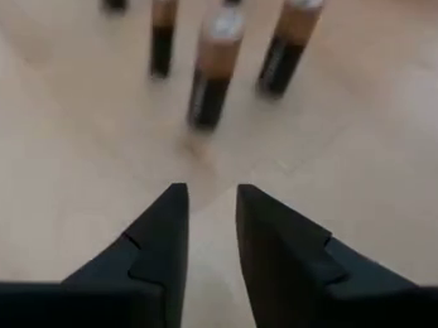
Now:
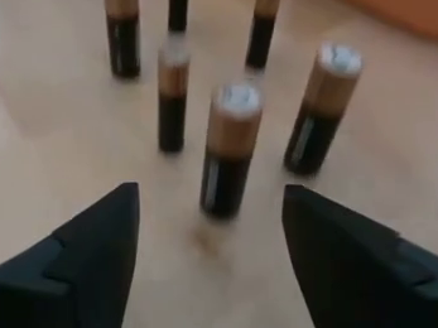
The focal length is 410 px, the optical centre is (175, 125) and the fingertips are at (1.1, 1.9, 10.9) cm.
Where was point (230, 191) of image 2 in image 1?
[212, 106]
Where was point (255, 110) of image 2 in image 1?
[238, 36]
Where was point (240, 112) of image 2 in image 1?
[226, 38]
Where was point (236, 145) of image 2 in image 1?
[221, 66]
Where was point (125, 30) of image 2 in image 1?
out of view
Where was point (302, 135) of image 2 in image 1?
[273, 60]
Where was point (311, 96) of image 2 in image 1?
[281, 27]
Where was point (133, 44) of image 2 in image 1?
out of view
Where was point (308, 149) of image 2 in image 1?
[278, 72]
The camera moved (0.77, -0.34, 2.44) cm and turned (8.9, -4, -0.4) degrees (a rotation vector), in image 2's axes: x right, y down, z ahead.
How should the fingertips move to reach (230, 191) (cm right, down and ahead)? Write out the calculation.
Same point in image 1: (212, 106)
Lens distortion: small
With the camera's turn undone = (212, 106) rotated by (-8.9, 4, 0.4) degrees = (241, 170)
Parallax in y = 170 - 191 = -21 px
Pixels from centre = 170 - 125 = 45 px
Depth = (focal length * move down - pixels from centre * move ahead) / parallax = (410 * (-0.34) - 45 * 2.44) / (-21) = (-139.4 - 109.8) / (-21) = -249.2 / (-21) = 11.9 cm
Right of the camera = (x - centre x) * depth / focal length = (230 - 175) * 11.9 / 410 = 1.6 cm
Down from the camera = (y - centre y) * depth / focal length = (191 - 125) * 11.9 / 410 = 1.9 cm
Offset = (right, down, depth) - fingertips = (1.6, 1.9, 11.9) - (1.1, 1.9, 10.9) = (0.5, 0.0, 1.0) cm
Between the fingers? maybe
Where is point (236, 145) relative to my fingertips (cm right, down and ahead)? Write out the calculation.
Same point in image 1: (221, 66)
Lens distortion: small
With the camera's turn undone = (221, 66) rotated by (-8.9, 4, 0.4) degrees = (250, 130)
Parallax in y = 130 - 145 = -15 px
Pixels from centre = 130 - 125 = 5 px
Depth = (focal length * move down - pixels from centre * move ahead) / parallax = (410 * (-0.34) - 5 * 2.44) / (-15) = (-139.4 - 12.2) / (-15) = -151.6 / (-15) = 10.1 cm
Right of the camera = (x - centre x) * depth / focal length = (236 - 175) * 10.1 / 410 = 1.5 cm
Down from the camera = (y - centre y) * depth / focal length = (145 - 125) * 10.1 / 410 = 0.5 cm
Offset = (right, down, depth) - fingertips = (1.5, 0.5, 10.1) - (1.1, 1.9, 10.9) = (0.4, -1.4, -0.8) cm
Between the fingers? maybe
